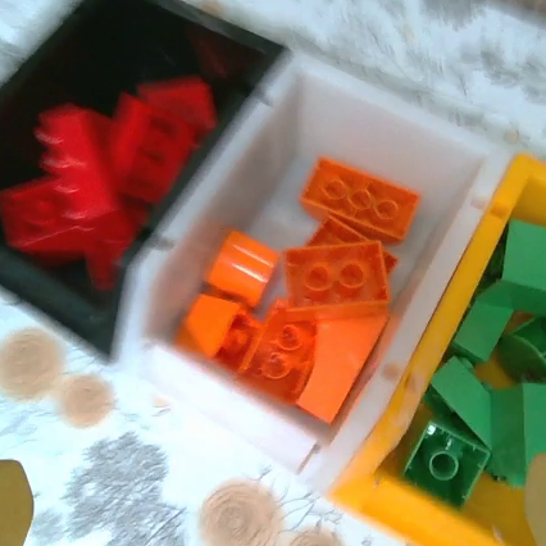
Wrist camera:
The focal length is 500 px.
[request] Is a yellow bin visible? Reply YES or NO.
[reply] YES.
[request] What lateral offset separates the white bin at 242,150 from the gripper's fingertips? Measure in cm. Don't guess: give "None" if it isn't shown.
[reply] 1.4 left
